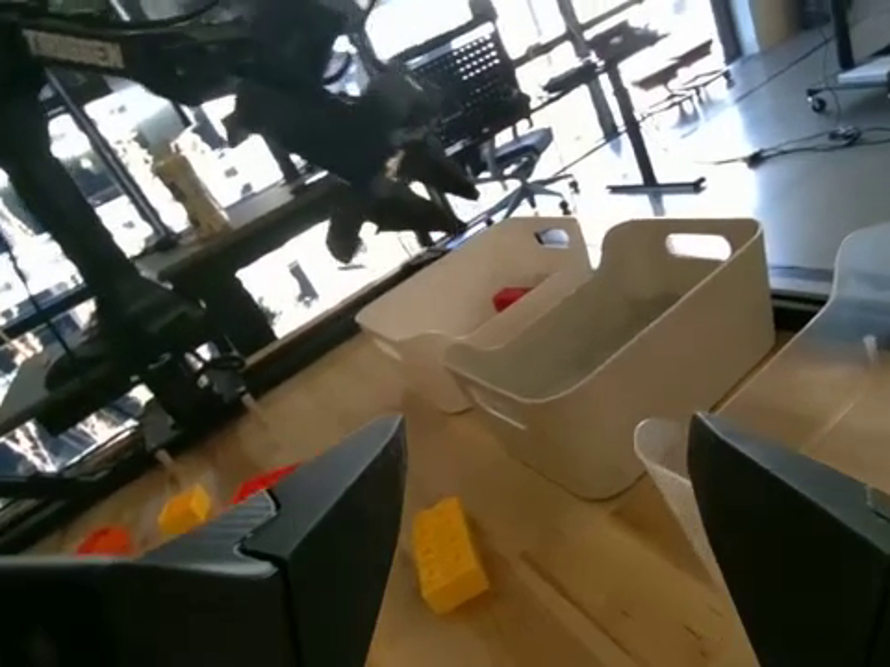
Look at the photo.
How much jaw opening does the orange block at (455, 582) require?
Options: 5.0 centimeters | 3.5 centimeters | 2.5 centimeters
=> 3.5 centimeters
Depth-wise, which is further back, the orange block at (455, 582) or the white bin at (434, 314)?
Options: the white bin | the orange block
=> the white bin
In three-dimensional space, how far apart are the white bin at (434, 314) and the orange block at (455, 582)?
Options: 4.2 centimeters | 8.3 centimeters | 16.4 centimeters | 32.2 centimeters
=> 32.2 centimeters
